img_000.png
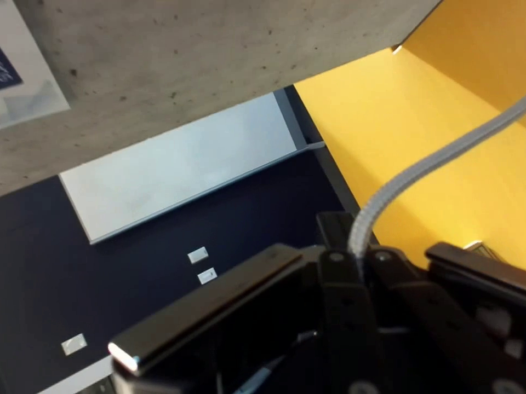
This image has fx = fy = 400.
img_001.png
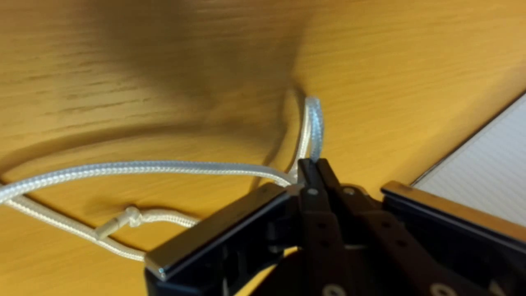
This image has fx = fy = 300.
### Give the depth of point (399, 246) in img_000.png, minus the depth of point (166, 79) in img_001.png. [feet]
3.4 ft

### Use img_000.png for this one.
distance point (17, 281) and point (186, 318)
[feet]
about 9.7 ft

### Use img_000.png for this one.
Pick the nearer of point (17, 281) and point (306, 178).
point (17, 281)

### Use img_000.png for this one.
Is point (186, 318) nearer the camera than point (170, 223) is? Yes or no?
yes

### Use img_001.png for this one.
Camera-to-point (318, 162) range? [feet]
about 0.5 ft

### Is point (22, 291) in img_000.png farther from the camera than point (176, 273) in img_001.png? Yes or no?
yes

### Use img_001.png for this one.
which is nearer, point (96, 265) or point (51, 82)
point (51, 82)

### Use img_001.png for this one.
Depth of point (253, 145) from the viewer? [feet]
about 0.6 ft

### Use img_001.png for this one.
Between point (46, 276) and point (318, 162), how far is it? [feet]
about 0.6 ft

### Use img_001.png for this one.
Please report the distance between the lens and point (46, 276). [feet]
about 0.6 ft

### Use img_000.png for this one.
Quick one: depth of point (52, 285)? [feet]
about 8.6 ft

